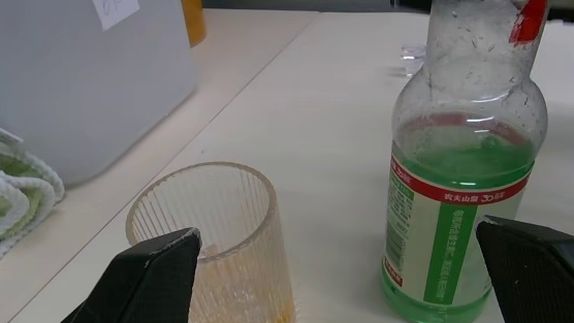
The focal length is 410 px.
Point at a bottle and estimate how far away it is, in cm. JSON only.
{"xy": [469, 118], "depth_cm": 16.1}
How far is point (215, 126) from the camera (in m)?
0.424
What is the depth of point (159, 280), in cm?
7.5
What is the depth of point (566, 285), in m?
0.068
